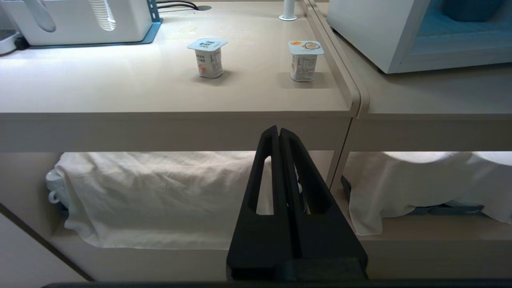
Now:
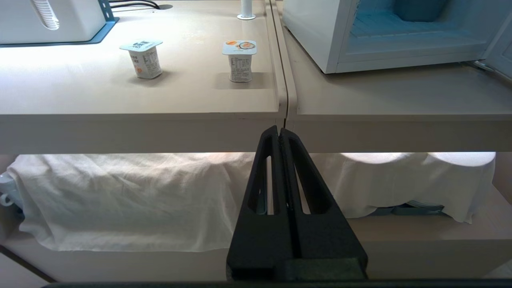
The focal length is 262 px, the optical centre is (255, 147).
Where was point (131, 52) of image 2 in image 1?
[199, 51]
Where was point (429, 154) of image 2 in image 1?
[474, 154]
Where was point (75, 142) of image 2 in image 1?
[144, 140]
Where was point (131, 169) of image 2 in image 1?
[174, 168]
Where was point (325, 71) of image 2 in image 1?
[386, 71]
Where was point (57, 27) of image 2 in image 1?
[112, 28]
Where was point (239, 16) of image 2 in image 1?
[280, 17]
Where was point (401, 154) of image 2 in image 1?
[445, 154]
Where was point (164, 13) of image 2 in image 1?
[205, 14]
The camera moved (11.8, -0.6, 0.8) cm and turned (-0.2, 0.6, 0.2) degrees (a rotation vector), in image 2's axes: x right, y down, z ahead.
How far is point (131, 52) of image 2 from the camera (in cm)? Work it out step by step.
Same point in image 1: (199, 51)
Lens distortion: small
Without the rotation = (199, 51) rotated by (0.2, -0.6, -0.2) degrees = (196, 50)
Parallax in x = 196 - 131 = 65 px
Pixels from centre = 196 - 255 = -59 px
Depth = (focal length × move right - pixels from centre × move ahead) / parallax = (262 × 11.8 - (-59) × 0.8) / 65 = (3091.6 - (-47.2)) / 65 = 3138.8 / 65 = 48.3 cm
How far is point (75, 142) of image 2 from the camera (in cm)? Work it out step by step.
Same point in image 1: (144, 140)
Lens distortion: small
Without the rotation = (144, 140) rotated by (0.2, -0.6, -0.2) degrees = (141, 139)
Parallax in x = 141 - 75 = 66 px
Pixels from centre = 141 - 255 = -114 px
Depth = (focal length × move right - pixels from centre × move ahead) / parallax = (262 × 11.8 - (-114) × 0.8) / 66 = (3091.6 - (-91.2)) / 66 = 3182.8 / 66 = 48.2 cm
